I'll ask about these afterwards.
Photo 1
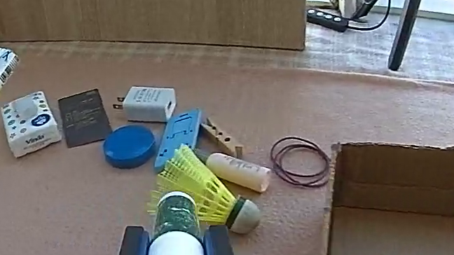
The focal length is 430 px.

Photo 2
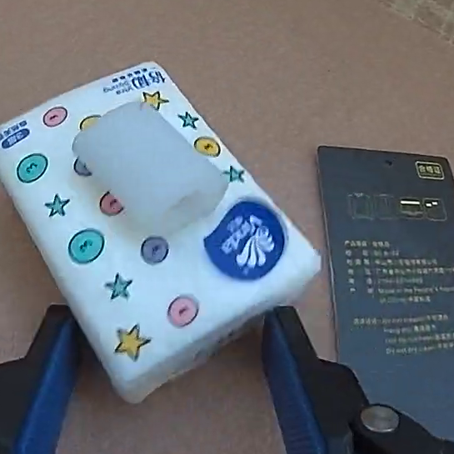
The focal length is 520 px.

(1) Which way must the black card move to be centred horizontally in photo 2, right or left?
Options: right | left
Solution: left
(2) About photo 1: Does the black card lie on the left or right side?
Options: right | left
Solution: left
